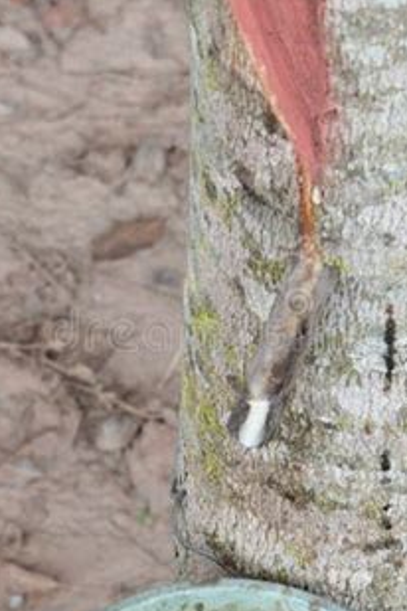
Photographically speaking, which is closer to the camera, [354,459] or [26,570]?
[354,459]

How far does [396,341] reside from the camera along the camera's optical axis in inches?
55.9

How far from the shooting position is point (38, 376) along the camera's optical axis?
2782mm

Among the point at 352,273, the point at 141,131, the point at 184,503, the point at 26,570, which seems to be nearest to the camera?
the point at 352,273

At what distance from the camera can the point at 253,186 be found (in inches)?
56.0

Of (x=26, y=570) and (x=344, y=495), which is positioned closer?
(x=344, y=495)

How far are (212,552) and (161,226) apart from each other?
144 centimetres

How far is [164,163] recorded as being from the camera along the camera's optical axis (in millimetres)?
3130

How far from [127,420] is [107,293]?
278 millimetres

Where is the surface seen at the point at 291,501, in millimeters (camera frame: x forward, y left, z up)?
(1536, -74, -165)

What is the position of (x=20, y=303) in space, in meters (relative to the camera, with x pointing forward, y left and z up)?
(2.91, 0.29, 0.00)

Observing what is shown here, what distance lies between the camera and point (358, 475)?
4.91ft

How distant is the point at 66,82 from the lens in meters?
3.28

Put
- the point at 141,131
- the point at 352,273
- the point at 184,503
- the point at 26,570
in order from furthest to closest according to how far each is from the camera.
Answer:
1. the point at 141,131
2. the point at 26,570
3. the point at 184,503
4. the point at 352,273

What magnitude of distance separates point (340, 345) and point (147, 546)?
118 centimetres

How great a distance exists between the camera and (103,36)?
3.38m

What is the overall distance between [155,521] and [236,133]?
4.14 feet

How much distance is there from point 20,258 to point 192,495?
137cm

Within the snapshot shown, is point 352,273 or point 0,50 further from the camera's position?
point 0,50

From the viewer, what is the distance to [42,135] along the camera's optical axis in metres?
3.19

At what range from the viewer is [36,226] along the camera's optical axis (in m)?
3.03

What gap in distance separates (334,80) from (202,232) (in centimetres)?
26

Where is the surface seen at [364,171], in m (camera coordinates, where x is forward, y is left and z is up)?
(1.33, -0.12, 0.10)
